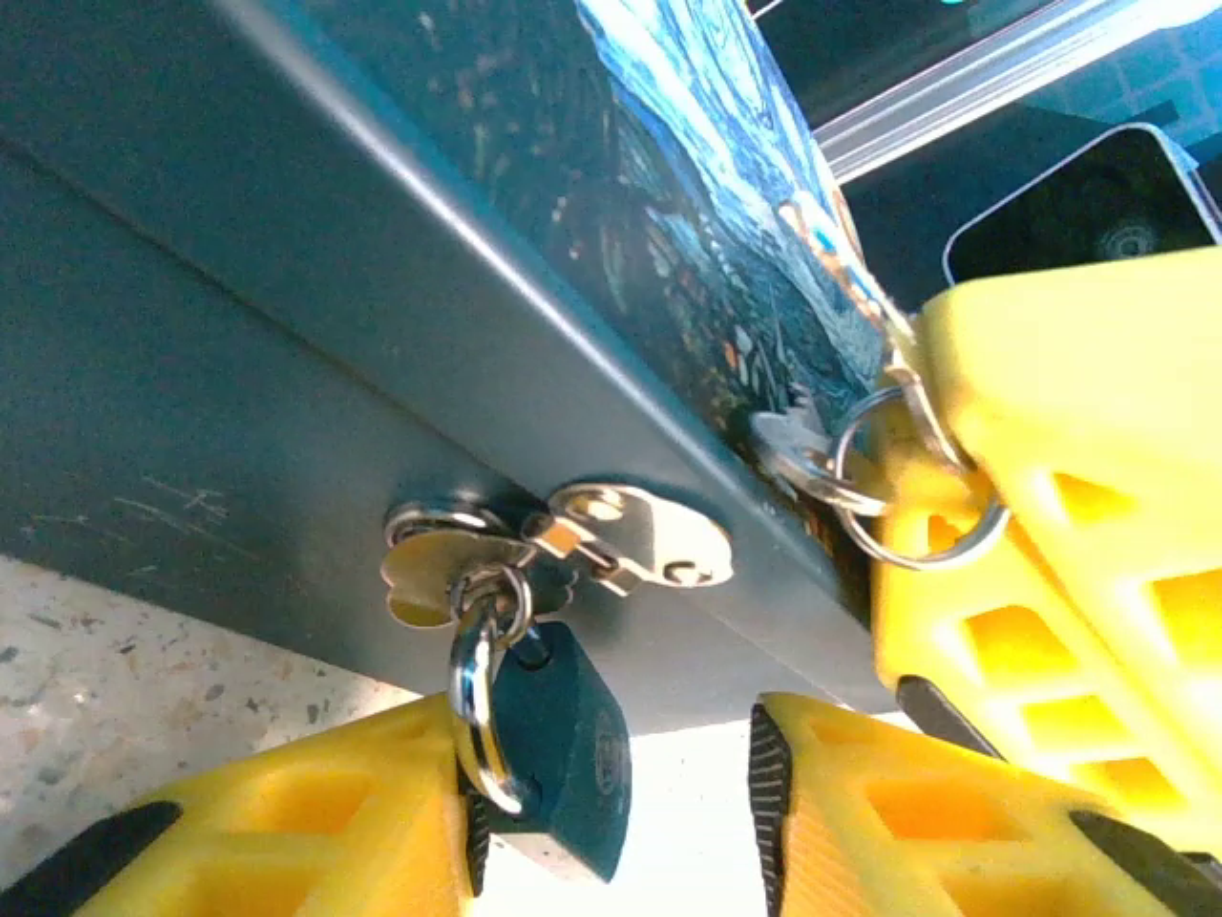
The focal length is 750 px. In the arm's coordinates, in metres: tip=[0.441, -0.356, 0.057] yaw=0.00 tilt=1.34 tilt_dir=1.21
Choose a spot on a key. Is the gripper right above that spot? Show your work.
Key: pixel (799, 455)
Going straight down, the gripper lands at: (620, 730)
Error right in the image ≈ -0.027 m, after correcting for the viewing angle (in raw pixels, the point is right of the landing spot)
Error up in the image ≈ 0.010 m
Image right, in the arm's axes = (cos(yaw), sin(yaw)) = (cos(0.00), sin(0.00)) = (1.000, 0.000)
Image up, in the arm's axes = (-sin(yaw), cos(yaw)) = (0.000, 1.000)
Move = error right × image right + error up × image up = -0.027 × (1.000, 0.000) + 0.010 × (0.000, 1.000) = (-0.027, 0.010) m
Goal = tip + move = (0.441, -0.356) + (-0.027, 0.010) = (0.414, -0.346) m
Distance to move = √((-0.027)² + 0.010²) = 0.029 m
Lined up (within 0.02 m)? 0.029 ≥ 0.02, so no
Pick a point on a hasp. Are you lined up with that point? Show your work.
Hasp: pixel (631, 539)
Going straight down, the gripper lands at: (620, 730)
Error right in the image ≈ -0.034 m
Error up in the image ≈ 0.003 m
Image right, in the arm's axes = (cos(yaw), sin(yaw)) = (cos(0.00), sin(0.00)) = (1.000, 0.000)
Image up, in the arm's axes = (-sin(yaw), cos(yaw)) = (0.000, 1.000)
Move = error right × image right + error up × image up = -0.034 × (1.000, 0.000) + 0.003 × (0.000, 1.000) = (-0.034, 0.003) m
Goal = tip + move = (0.441, -0.356) + (-0.034, 0.003) = (0.407, -0.353) m
Distance to move = √((-0.034)² + 0.003²) = 0.034 m
Lined up (within 0.02 m)? 0.034 ≥ 0.02, so no
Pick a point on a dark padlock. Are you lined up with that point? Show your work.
Dark padlock: pixel (554, 736)
Going straight down, the gripper lands at: (620, 730)
Error right in the image ≈ -0.012 m
Error up in the image ≈ -0.004 m
Image right, in the arm's axes = (cos(yaw), sin(yaw)) = (cos(0.00), sin(0.00)) = (1.000, 0.000)
Image up, in the arm's axes = (-sin(yaw), cos(yaw)) = (0.000, 1.000)
Move = error right × image right + error up × image up = -0.012 × (1.000, 0.000) + (-0.004) × (0.000, 1.000) = (-0.012, -0.004) m
Goal = tip + move = (0.441, -0.356) + (-0.012, -0.004) = (0.429, -0.360) m
Distance to move = √((-0.012)² + (-0.004)²) = 0.013 m
Lined up (within 0.02 m)? 0.013 < 0.02, so yes
